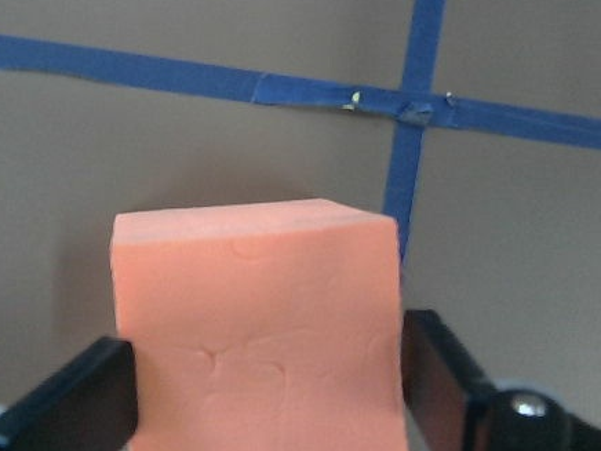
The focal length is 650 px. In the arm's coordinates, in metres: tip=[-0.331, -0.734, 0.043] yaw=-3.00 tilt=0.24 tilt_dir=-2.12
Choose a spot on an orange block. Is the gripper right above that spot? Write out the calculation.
Orange block: pixel (259, 355)
Where the gripper would land: (261, 343)
Gap right in the picture ~ -0.004 m
Gap up in the picture ~ 0.003 m
Picture right, in the arm's axes = (cos(yaw), sin(yaw)) = (cos(-3.00), sin(-3.00)) = (-0.990, -0.141)
Picture up, in the arm's axes = (-sin(yaw), cos(yaw)) = (0.141, -0.990)
Move = gap right * picture right + gap up * picture up = -0.004 * (-0.990, -0.141) + 0.003 * (0.141, -0.990) = (0.004, -0.002) m
Goal = tip + move = (-0.331, -0.734) + (0.004, -0.002) = (-0.327, -0.736) m
Distance to move = sqrt(0.004**2 + (-0.002)**2) = 0.004 m
Lined up (within 0.02 m)? 0.004 < 0.02, so yes
